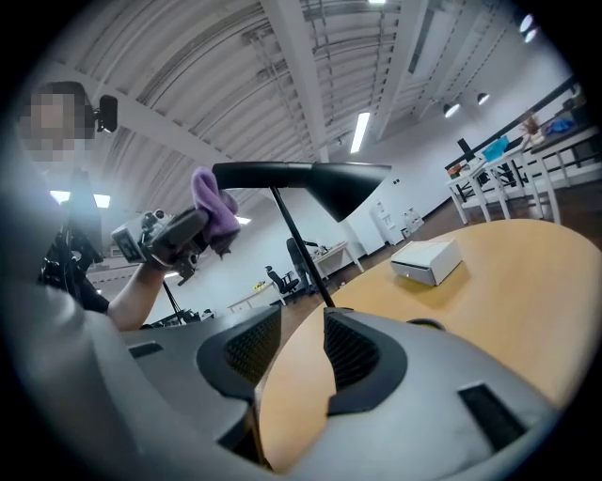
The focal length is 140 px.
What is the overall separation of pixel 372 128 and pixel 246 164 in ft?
13.85

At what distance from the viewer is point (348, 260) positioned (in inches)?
137.79

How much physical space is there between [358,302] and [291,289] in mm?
3150

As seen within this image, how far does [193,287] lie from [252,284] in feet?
9.39

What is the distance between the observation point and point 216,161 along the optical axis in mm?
1650

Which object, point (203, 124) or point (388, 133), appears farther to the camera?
point (388, 133)

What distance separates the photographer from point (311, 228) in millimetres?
3658

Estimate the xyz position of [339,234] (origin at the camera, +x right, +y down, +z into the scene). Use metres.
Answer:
(0.921, -0.051, 3.517)

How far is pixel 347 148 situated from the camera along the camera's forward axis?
3.34 metres

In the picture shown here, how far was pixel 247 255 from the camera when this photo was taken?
4058 mm

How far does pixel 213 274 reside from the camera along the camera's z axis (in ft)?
14.28

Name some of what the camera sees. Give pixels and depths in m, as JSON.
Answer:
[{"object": "wide dished shade", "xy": [301, 175], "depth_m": 0.213}]

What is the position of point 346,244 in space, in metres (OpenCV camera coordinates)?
(0.895, 0.171, 2.810)

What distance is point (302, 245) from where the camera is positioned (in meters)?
0.20

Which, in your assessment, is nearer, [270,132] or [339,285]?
[270,132]

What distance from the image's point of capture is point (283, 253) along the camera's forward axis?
3841 mm

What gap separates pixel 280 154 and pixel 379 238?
290.7 centimetres

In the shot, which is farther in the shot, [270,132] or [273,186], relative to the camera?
[270,132]
